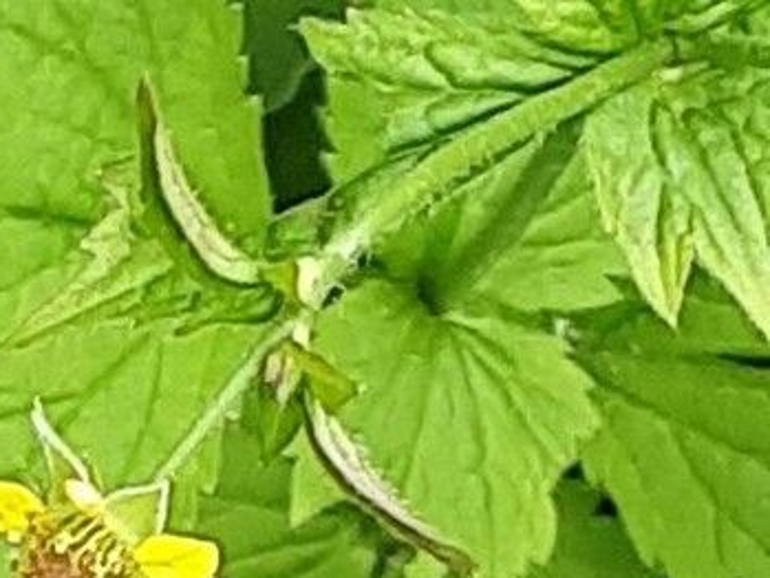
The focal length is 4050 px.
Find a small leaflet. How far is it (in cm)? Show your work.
Position in the image: (376, 488)
Edges: (303, 391), (464, 574)
Size in pixels = √((464 − 303)² + (574 − 391)²) = 244 px
Actual size ≈ 1.4 cm
Distance = focal length × actual size ÷ size in pixels = 4050 × 1.4 ÷ 244 = 23.2 cm
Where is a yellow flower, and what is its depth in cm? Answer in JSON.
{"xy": [95, 557], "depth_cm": 23.6}
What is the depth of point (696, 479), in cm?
30.0
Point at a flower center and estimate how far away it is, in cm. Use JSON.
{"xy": [76, 572], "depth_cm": 23.6}
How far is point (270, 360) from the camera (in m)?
0.235
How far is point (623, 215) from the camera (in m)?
0.246
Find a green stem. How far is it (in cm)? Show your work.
Position in the image: (468, 162)
Edges: (301, 290), (667, 38)
Size in pixels = √((667 − 301)² + (290 − 38)²) = 444 px
Actual size ≈ 2.7 cm
Distance = focal length × actual size ÷ size in pixels = 4050 × 2.7 ÷ 444 = 24.6 cm
